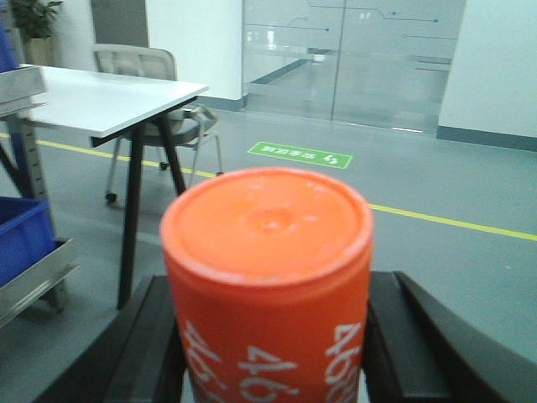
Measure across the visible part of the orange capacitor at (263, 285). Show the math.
Actual size ~ 3.9 cm
Endpoints: (170, 285), (369, 285)
Size in the image = 369 - 170 = 199 px
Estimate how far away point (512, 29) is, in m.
2.948
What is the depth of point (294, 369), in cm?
7.8
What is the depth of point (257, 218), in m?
0.085
